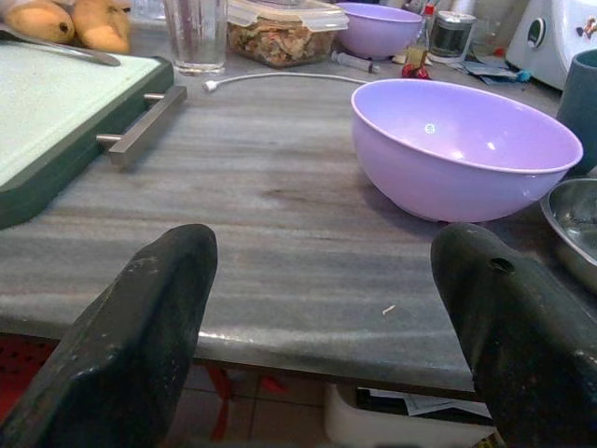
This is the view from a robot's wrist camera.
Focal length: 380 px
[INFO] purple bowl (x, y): (464, 144)
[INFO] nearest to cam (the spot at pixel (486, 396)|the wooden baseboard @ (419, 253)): Not visible.
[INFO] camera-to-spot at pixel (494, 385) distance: 72 millimeters.
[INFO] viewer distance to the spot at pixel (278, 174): 259 millimeters.
